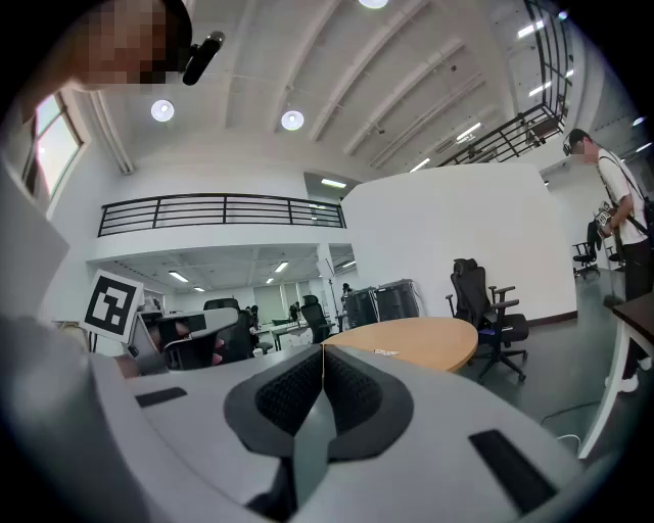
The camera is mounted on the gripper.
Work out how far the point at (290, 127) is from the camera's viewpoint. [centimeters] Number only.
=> 303.2
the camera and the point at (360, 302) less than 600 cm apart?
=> yep
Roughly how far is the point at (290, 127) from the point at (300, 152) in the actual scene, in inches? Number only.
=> 59.1
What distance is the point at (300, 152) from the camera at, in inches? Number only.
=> 176.6
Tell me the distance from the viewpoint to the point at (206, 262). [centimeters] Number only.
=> 354.4
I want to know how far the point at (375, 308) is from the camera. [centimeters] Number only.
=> 300.2
